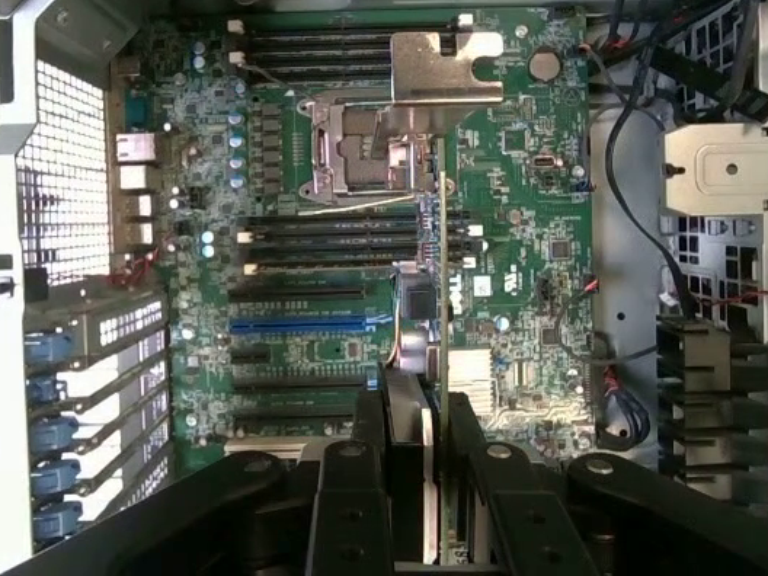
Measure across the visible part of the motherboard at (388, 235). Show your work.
Actual span ~ 28.4 cm
Endpoints: (159, 245), (590, 228)
Span in pixels = sqrt((590 - 159)**2 + (245 - 228)**2) = 431 px
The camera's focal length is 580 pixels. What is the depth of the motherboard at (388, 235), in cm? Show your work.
Depth = focal length * actual span / span in pixels = 580 * 28.4 / 431 = 38.2 cm
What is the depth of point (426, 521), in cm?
13.4
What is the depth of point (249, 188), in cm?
38.0
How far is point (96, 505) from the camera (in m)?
0.282
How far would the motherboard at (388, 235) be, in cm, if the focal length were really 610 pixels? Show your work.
Depth = focal length * actual span / span in pixels = 610 * 28.4 / 431 = 40.2 cm
